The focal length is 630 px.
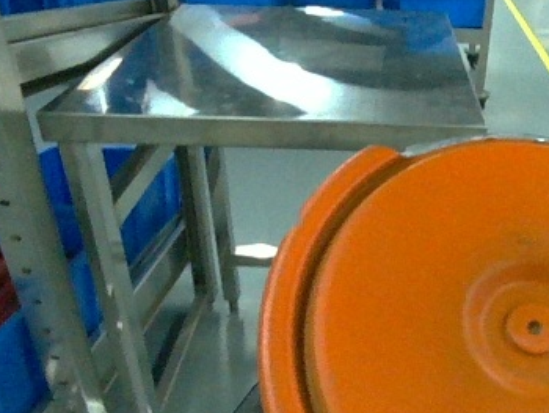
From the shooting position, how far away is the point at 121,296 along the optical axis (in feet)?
3.083

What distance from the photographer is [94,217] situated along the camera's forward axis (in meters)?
0.877

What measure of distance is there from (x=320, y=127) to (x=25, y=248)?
388mm

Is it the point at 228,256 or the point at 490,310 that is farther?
the point at 228,256

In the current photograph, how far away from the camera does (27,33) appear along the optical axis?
882mm

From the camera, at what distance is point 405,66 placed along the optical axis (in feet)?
3.074

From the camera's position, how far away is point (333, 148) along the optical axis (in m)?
0.774

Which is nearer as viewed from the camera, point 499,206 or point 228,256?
point 499,206

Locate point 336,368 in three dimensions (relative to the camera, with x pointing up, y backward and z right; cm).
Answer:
(-1.7, -6.6, 0.7)

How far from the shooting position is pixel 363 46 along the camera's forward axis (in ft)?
3.381

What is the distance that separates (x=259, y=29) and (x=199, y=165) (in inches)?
15.37

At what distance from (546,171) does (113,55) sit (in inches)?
39.53

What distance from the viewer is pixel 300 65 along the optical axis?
0.954 meters

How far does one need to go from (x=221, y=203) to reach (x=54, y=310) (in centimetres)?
66.8

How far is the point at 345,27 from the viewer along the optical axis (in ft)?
3.749

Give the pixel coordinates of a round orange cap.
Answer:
(537,374)

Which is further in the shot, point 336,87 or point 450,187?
point 336,87

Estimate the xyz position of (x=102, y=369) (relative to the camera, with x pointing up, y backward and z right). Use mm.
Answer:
(-280, -1121, -288)
